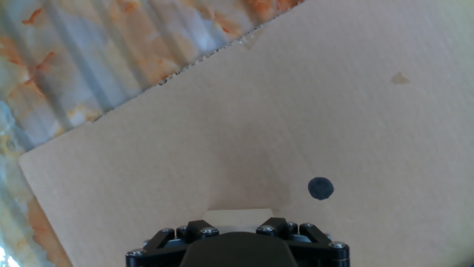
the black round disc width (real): 2.3 centimetres.
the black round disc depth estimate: 30.9 centimetres.
